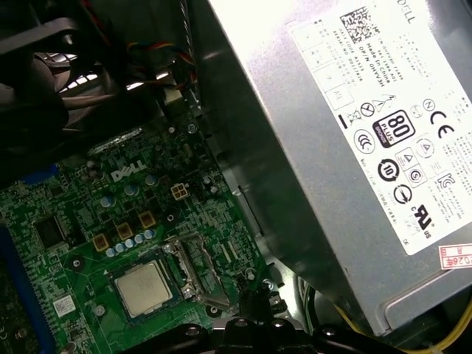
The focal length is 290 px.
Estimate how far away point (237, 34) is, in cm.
8.9
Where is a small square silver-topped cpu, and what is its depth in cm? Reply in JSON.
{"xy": [143, 287], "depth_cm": 20.8}
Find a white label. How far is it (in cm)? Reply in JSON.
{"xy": [399, 102], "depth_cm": 9.0}
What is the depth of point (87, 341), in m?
0.206
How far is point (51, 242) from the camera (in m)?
0.210
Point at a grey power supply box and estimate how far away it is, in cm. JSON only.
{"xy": [336, 101], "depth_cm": 8.9}
